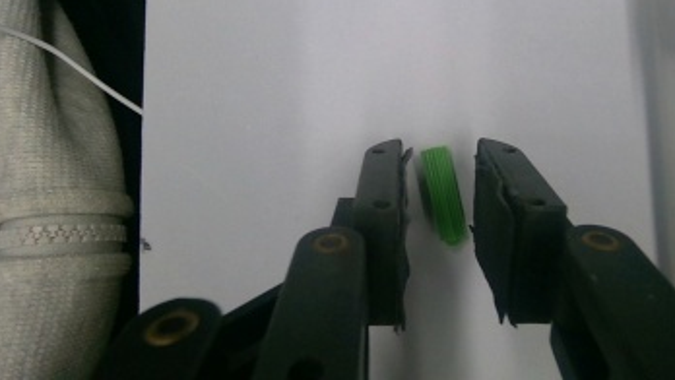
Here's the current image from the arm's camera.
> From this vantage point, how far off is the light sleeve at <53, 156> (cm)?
13.9 cm
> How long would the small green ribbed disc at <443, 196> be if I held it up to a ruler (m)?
0.025 m
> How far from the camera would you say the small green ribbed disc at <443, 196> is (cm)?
10.7 cm
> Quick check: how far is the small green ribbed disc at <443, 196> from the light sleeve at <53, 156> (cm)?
13.1 cm
